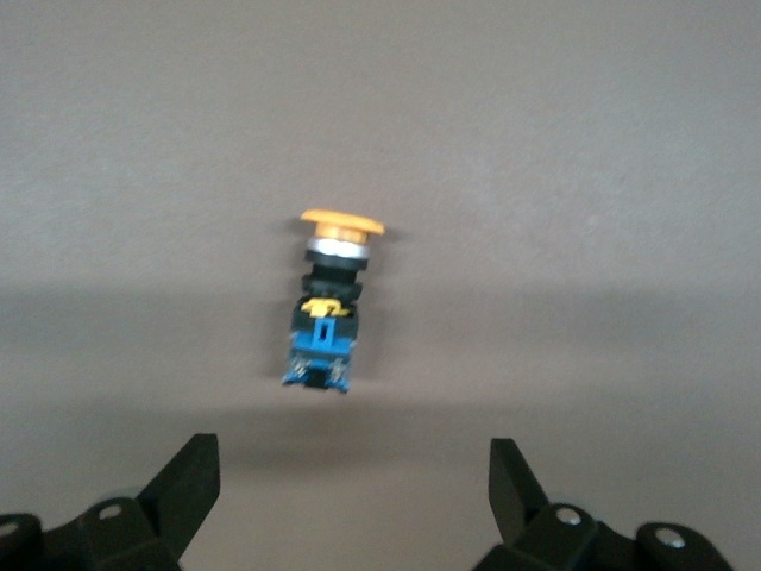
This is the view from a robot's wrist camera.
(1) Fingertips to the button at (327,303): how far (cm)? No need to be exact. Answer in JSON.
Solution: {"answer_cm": 7}
